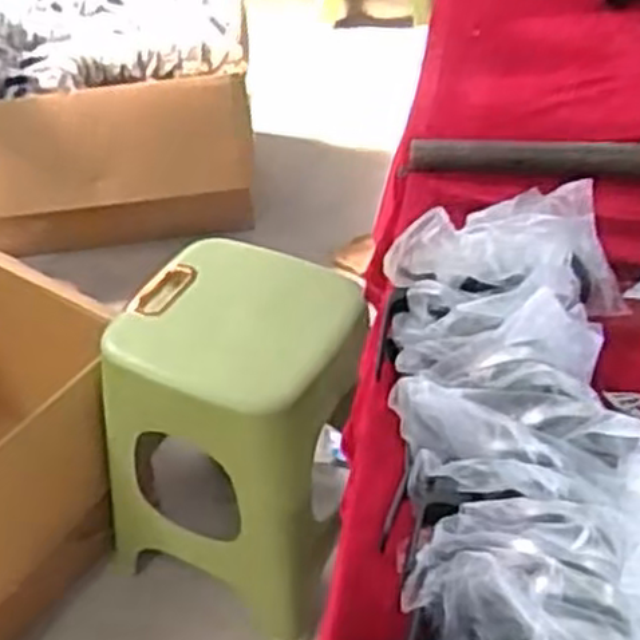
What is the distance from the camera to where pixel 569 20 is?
1.233m

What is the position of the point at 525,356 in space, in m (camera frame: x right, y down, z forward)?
(0.133, 0.025, 0.624)

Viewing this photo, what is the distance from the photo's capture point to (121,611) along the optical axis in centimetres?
134.7

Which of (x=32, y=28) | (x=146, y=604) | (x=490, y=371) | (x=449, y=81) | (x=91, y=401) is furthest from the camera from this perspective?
(x=32, y=28)

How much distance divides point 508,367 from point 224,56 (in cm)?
150.9

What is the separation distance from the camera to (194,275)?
1.278 m

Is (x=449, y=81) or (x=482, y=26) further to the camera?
(x=482, y=26)

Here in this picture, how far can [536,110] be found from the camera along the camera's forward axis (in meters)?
1.060

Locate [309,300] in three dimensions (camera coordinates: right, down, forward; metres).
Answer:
(-0.014, -0.024, 1.232)

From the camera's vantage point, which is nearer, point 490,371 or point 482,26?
point 490,371

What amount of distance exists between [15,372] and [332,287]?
24.71 inches

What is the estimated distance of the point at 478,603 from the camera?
0.492 meters

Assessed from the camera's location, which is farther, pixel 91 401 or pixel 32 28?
pixel 32 28

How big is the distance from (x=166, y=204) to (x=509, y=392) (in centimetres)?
142.2

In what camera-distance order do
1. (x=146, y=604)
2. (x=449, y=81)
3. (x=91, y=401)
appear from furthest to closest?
(x=146, y=604) > (x=91, y=401) > (x=449, y=81)

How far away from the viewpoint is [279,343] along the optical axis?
1181 millimetres

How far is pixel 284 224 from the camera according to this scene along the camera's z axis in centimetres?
212.9

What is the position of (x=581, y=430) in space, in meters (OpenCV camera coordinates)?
(0.159, 0.068, 0.583)

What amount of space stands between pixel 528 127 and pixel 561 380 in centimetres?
50.9

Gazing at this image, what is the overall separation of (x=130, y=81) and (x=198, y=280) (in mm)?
808

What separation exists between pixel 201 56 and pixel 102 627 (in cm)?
113.9

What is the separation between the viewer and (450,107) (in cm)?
107.2

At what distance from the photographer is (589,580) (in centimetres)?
50.3
